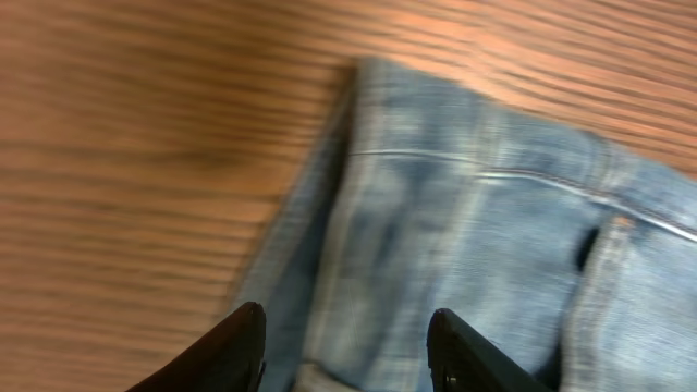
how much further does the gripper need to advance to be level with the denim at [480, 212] Roughly 4.3 centimetres.
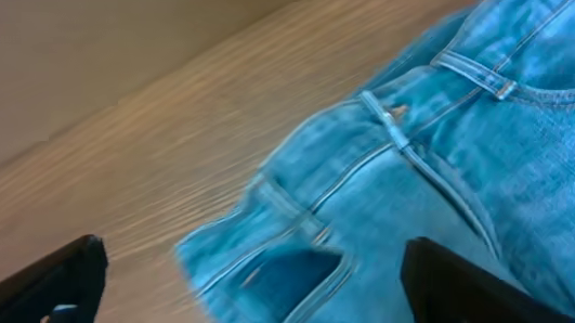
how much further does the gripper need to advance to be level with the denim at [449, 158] Roughly 10.3 centimetres.
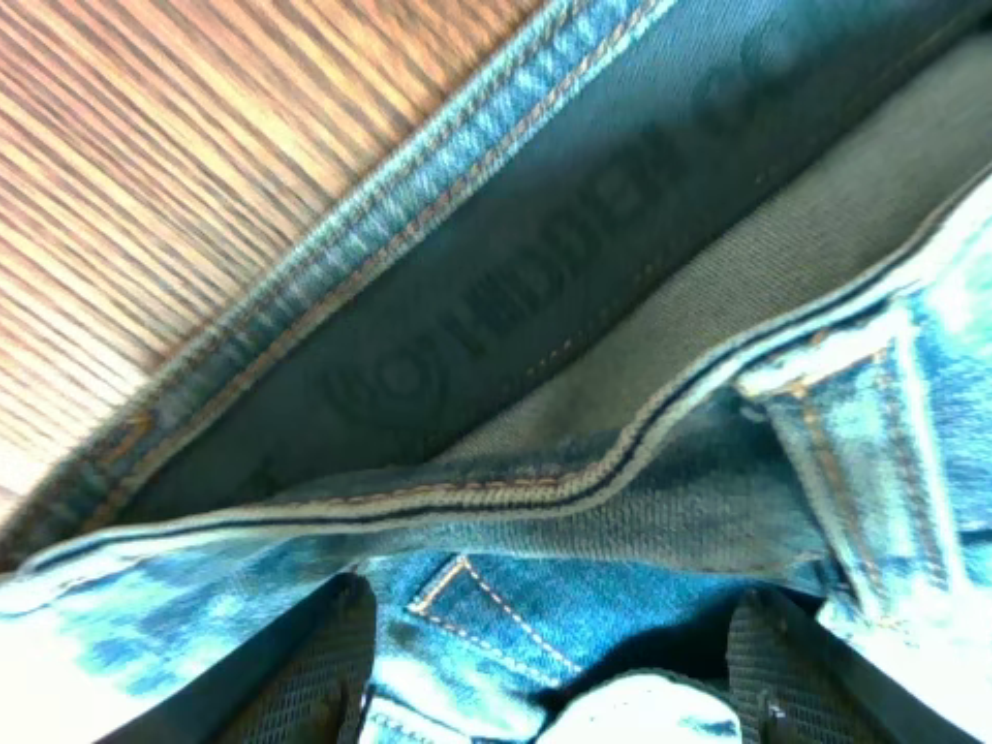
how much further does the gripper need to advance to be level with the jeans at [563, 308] Roughly 2.8 centimetres.
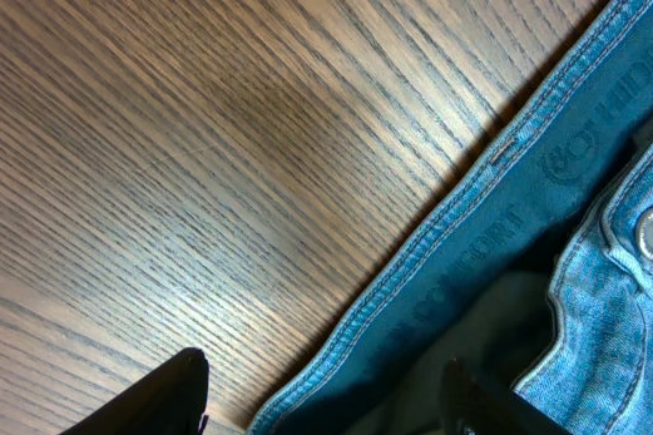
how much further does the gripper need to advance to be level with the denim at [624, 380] Roughly 2.2 centimetres.
